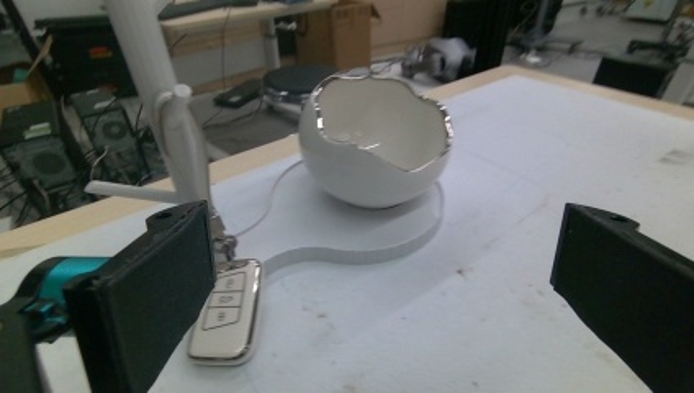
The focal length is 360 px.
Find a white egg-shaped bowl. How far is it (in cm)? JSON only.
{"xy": [374, 128], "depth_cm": 36.1}
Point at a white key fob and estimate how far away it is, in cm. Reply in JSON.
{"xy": [223, 336], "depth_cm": 23.2}
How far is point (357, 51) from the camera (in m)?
2.03
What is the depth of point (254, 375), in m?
0.21
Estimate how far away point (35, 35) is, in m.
2.05
